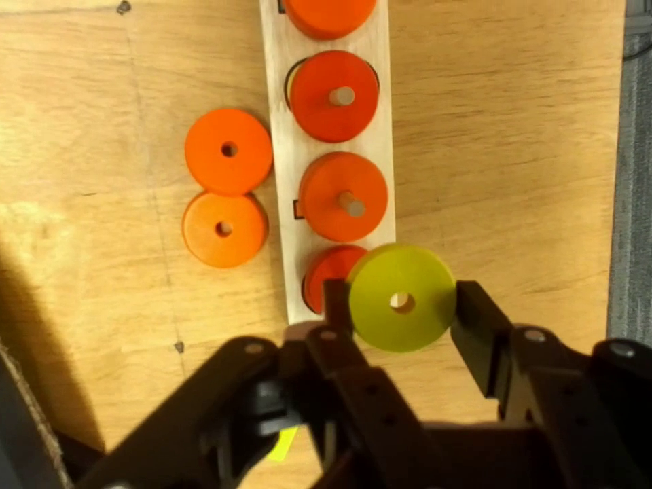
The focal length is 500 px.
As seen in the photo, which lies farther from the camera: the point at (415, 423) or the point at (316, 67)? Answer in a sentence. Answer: Measured from the camera, the farther of the point at (415, 423) and the point at (316, 67) is the point at (316, 67).
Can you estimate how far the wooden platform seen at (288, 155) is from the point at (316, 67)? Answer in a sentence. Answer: The real-world distance between the point at (316, 67) and the wooden platform seen at (288, 155) is approximately 3.9 centimetres.
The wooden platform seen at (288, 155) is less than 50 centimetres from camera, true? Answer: yep
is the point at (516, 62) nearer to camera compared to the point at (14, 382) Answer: nope
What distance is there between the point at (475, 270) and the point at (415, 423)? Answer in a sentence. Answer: From the point at (475, 270) to the point at (415, 423) it is 18.2 centimetres.
